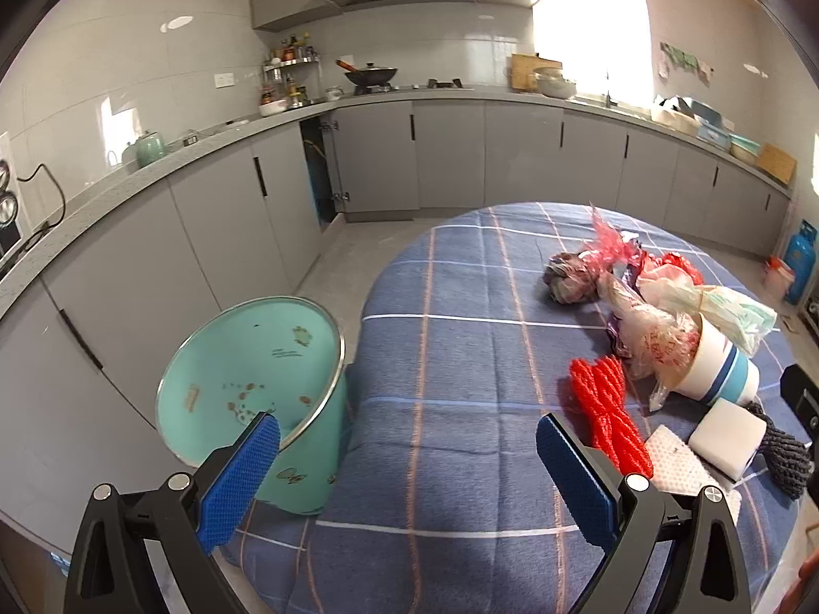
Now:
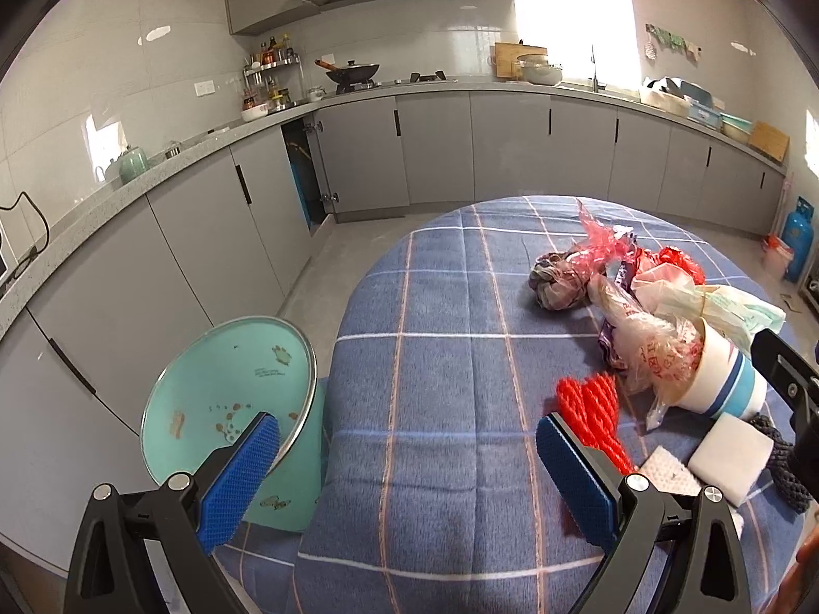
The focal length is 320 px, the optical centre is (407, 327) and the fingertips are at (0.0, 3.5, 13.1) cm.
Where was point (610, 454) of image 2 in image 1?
[619, 426]
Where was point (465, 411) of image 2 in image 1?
[487, 384]
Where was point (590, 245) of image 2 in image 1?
[600, 245]
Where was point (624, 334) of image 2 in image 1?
[629, 325]
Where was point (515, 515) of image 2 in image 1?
[535, 477]
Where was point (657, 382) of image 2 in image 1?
[659, 368]
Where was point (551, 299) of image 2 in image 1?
[564, 292]
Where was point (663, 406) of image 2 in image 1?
[665, 390]
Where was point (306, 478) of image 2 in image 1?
[323, 457]
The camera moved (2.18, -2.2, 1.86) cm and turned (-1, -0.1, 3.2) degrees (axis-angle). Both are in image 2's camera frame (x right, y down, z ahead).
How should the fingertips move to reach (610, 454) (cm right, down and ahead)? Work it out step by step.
Match in image 1: (619, 426)
Lens distortion: too large to triangulate
Depth by eye ≈ 14.4 cm
Right of the camera ≈ 11.6 cm
Down from the camera ≈ 7.2 cm
From the fingertips = (right, down, depth) - fingertips = (11.6, 7.2, 14.4) - (0.0, 3.5, 13.1) = (11.6, 3.7, 1.3) cm
Would closing now pinch that exact spot? no
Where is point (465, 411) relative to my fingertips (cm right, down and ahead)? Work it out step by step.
Match in image 1: (487, 384)
Lens distortion: small
Corrected for the turn = (487, 384) rotated by (1, 0.1, -3.2) degrees = (490, 374)
Parallax in y = 374 - 411 = -37 px
Pixels from centre = 374 - 327 = 47 px
Depth = (focal length · move down - pixels from centre · move ahead) / parallax = (320 · (-2.2) - 47 · 1.86) / (-37) = (-704 - 87.42) / (-37) = -791.42 / (-37) = 21.4 cm
Right of the camera ≈ 4.1 cm
Down from the camera ≈ 5.8 cm
From the fingertips = (right, down, depth) - fingertips = (4.1, 5.8, 21.4) - (0.0, 3.5, 13.1) = (4.1, 2.3, 8.3) cm
Would closing now pinch that exact spot? no
